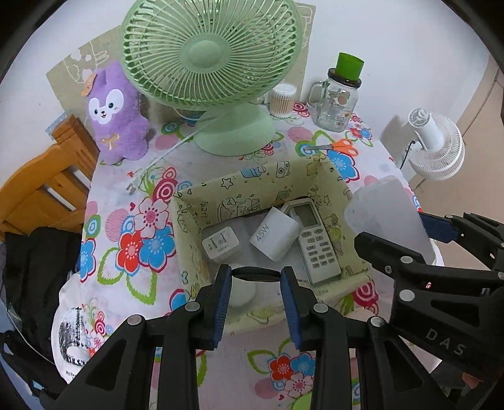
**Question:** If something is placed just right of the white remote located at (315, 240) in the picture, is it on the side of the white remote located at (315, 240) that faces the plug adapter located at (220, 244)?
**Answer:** No.

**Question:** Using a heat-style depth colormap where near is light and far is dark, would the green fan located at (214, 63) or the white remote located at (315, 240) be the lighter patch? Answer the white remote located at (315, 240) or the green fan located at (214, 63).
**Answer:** The green fan.

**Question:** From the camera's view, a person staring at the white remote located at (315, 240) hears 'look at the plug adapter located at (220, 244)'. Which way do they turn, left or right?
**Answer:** Left.

